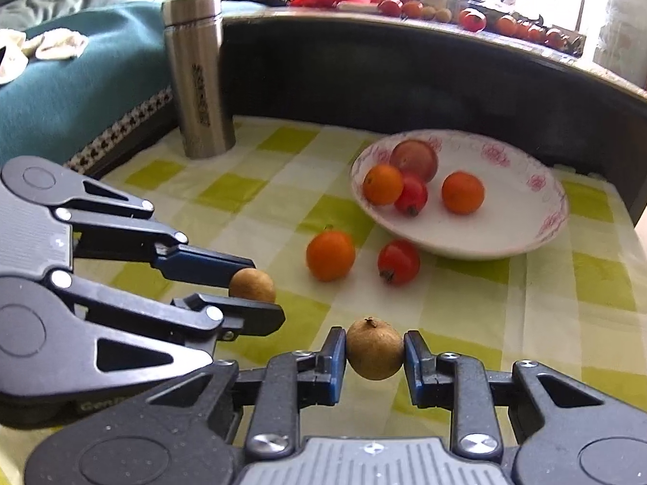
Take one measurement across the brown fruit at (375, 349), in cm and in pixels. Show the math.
Actual size: about 2.4 cm
Opposite edges: (375, 318), (375, 380)
Size in pixels = 380 - 318 = 62 px
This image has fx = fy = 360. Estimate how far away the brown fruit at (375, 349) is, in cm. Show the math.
Distance from the camera = focal length * actual size / size in pixels = 360 * 2.4 / 62 = 13.9 cm
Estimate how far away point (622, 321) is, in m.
0.210
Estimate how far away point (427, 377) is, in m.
0.100
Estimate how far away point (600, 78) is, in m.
0.274
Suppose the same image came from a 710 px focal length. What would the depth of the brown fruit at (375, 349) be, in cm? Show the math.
Distance from the camera = focal length * actual size / size in pixels = 710 * 2.4 / 62 = 27.5 cm
